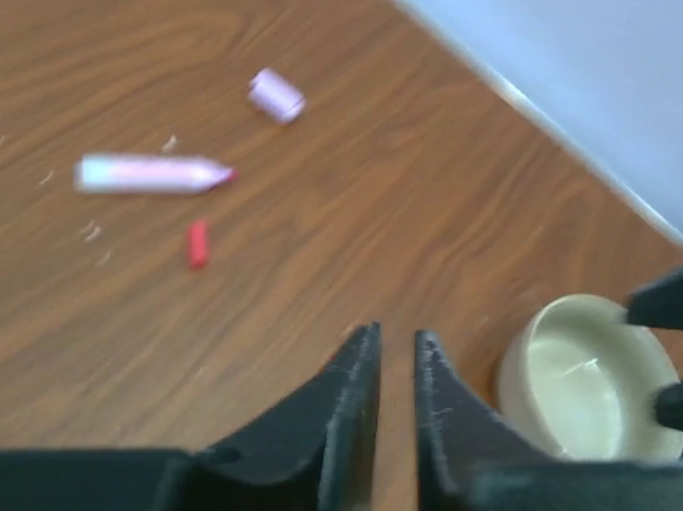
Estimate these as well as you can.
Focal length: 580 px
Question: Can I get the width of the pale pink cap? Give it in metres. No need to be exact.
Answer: I'd say 0.03 m.

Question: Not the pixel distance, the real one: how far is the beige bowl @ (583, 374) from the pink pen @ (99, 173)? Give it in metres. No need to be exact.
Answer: My estimate is 0.40 m.

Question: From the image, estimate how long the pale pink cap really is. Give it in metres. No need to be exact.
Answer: Around 0.05 m long.

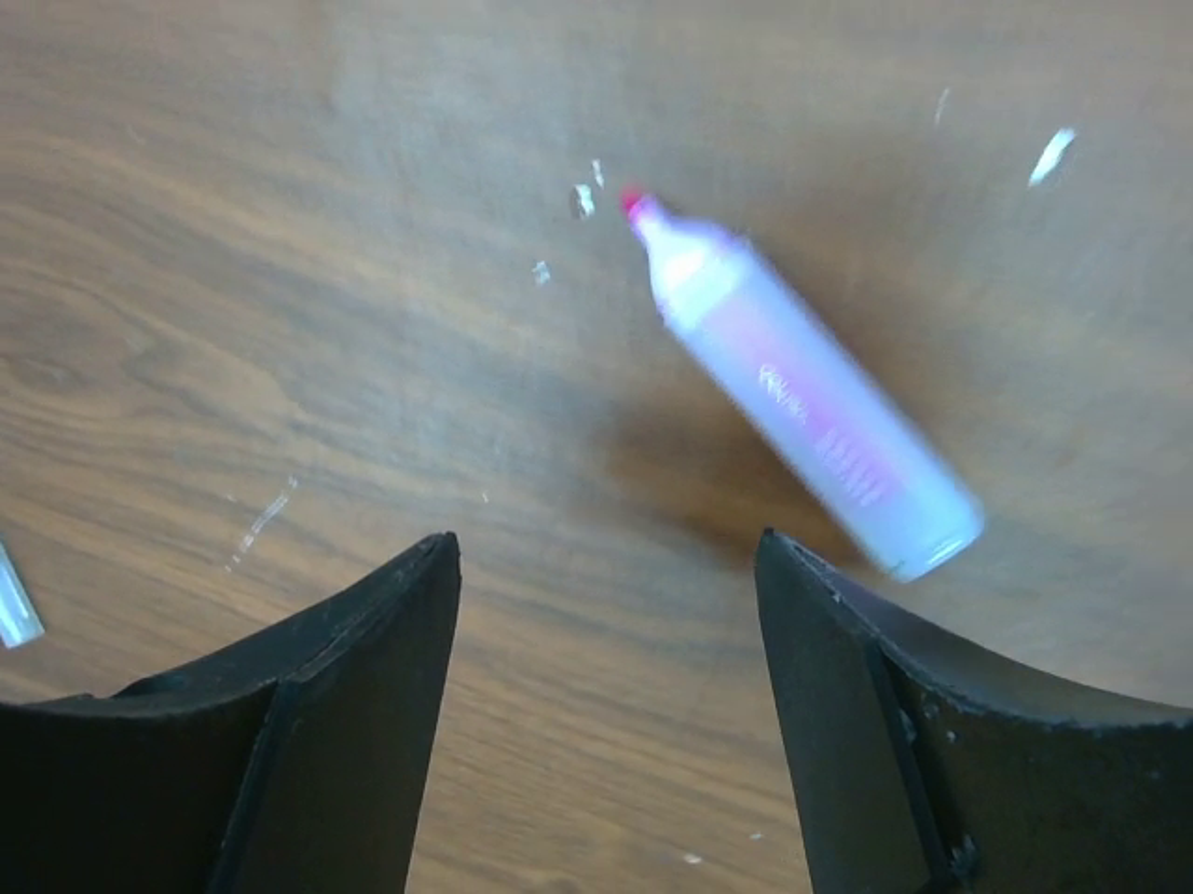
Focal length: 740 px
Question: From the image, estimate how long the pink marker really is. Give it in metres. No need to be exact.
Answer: Around 0.10 m long.

